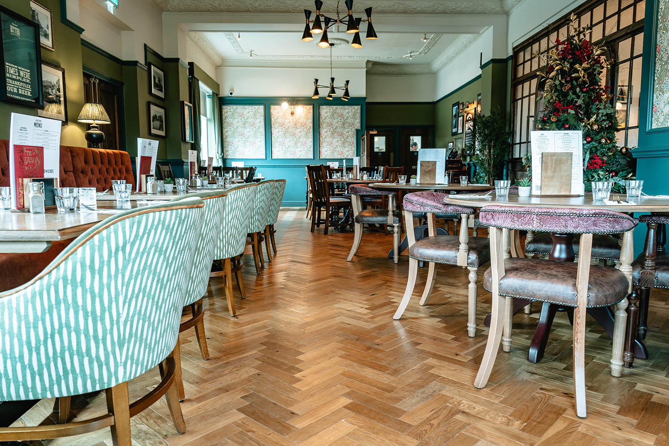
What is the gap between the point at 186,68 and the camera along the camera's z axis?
7.77 m

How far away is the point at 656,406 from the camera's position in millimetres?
1584

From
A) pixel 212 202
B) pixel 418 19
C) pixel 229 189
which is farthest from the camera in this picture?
pixel 418 19

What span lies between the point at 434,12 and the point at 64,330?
7.87 meters

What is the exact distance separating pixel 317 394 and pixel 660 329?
2049mm

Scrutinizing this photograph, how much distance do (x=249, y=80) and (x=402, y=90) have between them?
13.8 ft

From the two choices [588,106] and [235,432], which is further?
[588,106]

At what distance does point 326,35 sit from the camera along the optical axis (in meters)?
5.30

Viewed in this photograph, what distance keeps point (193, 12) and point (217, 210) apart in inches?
263

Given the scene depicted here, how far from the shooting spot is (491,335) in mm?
1777

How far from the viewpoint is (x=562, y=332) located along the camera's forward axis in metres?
2.38

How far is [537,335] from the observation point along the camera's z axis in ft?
6.70

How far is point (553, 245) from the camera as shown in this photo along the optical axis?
232 centimetres

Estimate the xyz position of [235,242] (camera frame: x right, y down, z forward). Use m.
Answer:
(-0.63, 0.13, 2.64)

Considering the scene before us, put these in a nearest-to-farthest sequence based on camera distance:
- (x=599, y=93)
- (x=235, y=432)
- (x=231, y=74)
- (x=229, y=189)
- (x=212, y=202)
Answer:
1. (x=235, y=432)
2. (x=212, y=202)
3. (x=229, y=189)
4. (x=599, y=93)
5. (x=231, y=74)

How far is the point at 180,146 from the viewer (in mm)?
7469

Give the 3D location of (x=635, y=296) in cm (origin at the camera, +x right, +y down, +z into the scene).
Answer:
(137, 33, 189)

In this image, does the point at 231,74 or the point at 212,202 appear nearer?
the point at 212,202

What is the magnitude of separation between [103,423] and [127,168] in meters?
5.01

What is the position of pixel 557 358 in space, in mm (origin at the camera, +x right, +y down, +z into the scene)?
(1090, 663, 2027)

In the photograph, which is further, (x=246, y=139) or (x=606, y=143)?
(x=246, y=139)

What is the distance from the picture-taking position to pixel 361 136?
10695 mm

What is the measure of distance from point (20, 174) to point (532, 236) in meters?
2.78
